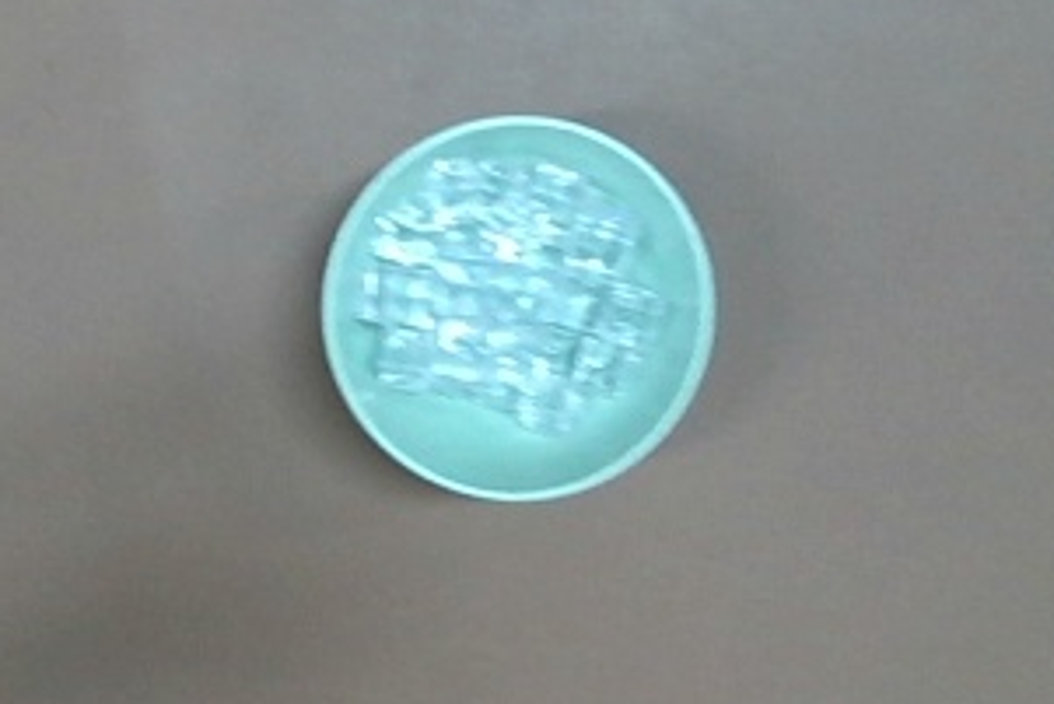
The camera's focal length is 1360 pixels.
The real width of the pale green bowl at pixel (372, 404) is roughly 0.138 metres.
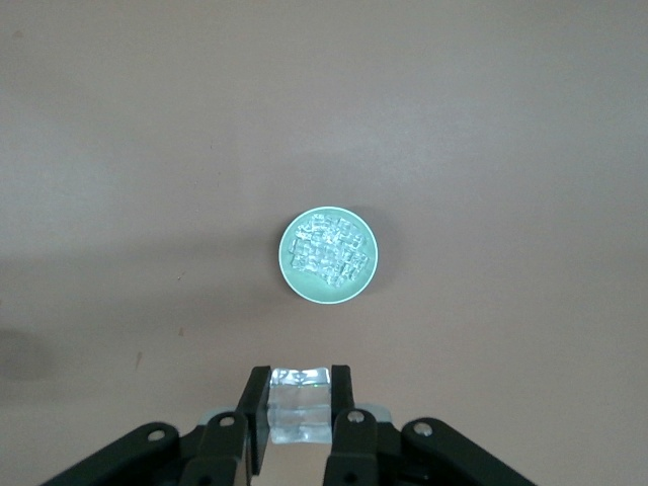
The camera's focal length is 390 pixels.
The real width of the bowl at pixel (294, 276) is roughly 0.137 metres.
